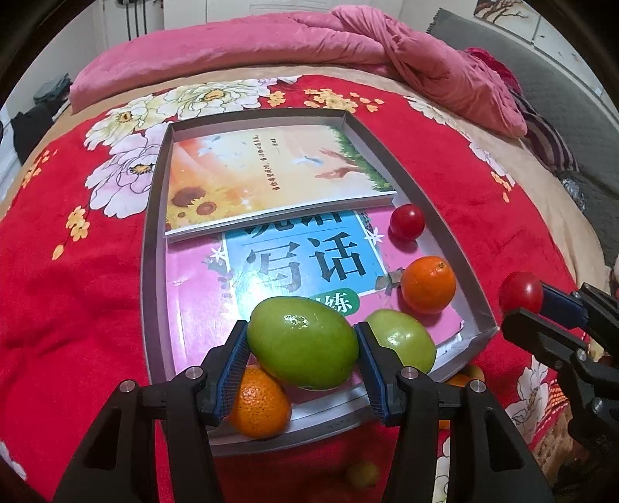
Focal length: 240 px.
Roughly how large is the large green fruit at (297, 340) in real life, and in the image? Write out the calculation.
True size: about 5.1 cm
Endpoints: (248, 324), (356, 360)
Apparent size = sqrt((356 - 248)^2 + (360 - 324)^2) = 114 px
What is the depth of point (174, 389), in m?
0.064
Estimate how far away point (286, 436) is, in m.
0.096
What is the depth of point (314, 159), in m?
0.224
